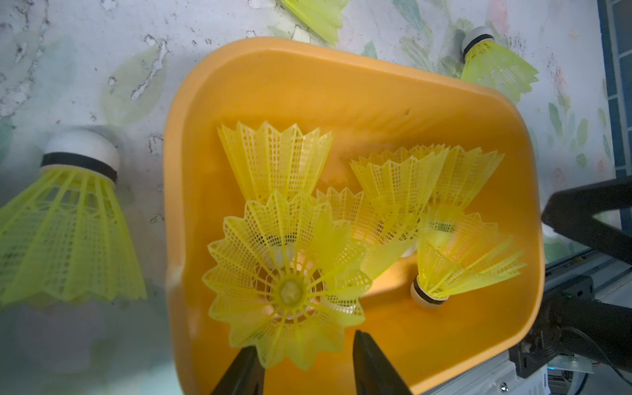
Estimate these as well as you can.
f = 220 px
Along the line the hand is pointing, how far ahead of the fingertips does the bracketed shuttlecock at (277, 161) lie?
0.047 m

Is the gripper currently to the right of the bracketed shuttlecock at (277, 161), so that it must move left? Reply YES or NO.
YES

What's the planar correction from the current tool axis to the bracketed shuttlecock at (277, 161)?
0.016 m to the left, 0.058 m up

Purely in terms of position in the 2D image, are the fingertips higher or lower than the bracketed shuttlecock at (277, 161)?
lower

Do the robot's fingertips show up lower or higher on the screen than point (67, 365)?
higher

